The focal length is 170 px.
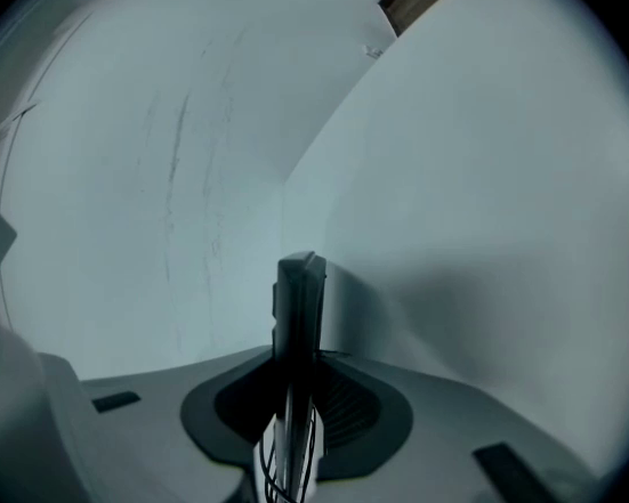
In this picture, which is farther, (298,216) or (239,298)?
(239,298)

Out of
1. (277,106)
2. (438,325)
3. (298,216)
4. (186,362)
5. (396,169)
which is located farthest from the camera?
(277,106)

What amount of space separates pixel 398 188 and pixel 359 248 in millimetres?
61

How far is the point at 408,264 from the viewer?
0.103 meters

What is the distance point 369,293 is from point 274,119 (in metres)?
0.586

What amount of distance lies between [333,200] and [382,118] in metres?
0.099

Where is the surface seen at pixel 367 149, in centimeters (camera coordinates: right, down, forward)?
(4.7, -8.9, 13.8)

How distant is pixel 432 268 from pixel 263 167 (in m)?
0.504

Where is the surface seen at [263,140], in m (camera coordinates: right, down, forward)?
(-0.148, -0.336, 0.460)

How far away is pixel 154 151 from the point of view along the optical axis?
0.344m

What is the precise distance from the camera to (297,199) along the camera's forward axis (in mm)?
341

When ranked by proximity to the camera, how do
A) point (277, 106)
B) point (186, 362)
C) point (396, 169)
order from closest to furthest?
point (396, 169) → point (186, 362) → point (277, 106)

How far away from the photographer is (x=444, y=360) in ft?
0.231

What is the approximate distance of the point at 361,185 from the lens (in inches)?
5.84

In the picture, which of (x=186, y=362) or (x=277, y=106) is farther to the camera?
(x=277, y=106)

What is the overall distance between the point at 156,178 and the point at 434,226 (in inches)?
23.76

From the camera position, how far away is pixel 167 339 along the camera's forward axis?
0.376 metres

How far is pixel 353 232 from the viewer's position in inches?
6.32

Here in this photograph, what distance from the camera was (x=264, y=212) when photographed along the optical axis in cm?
47.4

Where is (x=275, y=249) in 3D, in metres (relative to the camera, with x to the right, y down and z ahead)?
(-0.112, -0.007, 0.489)

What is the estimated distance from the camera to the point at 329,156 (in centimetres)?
20.7

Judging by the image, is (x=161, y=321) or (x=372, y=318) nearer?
(x=372, y=318)

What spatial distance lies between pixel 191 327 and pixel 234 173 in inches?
18.43
